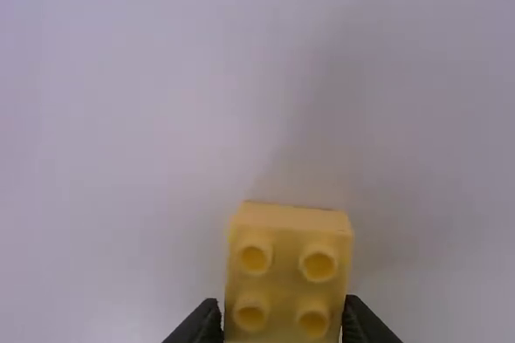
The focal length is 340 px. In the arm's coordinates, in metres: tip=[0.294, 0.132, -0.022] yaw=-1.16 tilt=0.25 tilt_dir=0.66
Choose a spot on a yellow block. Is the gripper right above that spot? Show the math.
Yellow block: pixel (291, 277)
Spot straight below the gripper: (282, 316)
Error right in the picture: about 0.002 m
Error up in the picture: about 0.014 m
Picture right, in the arm's axes = (cos(yaw), sin(yaw)) = (cos(-1.16), sin(-1.16)) = (0.399, -0.917)
Picture up, in the arm's axes = (-sin(yaw), cos(yaw)) = (0.917, 0.399)
Move = error right * picture right + error up * picture up = 0.002 * (0.399, -0.917) + 0.014 * (0.917, 0.399) = (0.014, 0.004) m
Target = tip + move = (0.294, 0.132) + (0.014, 0.004) = (0.308, 0.136) m
Distance to move = sqrt(0.014^2 + 0.004^2) = 0.015 m
Lined up (within 0.02 m)? 0.015 < 0.02, so yes
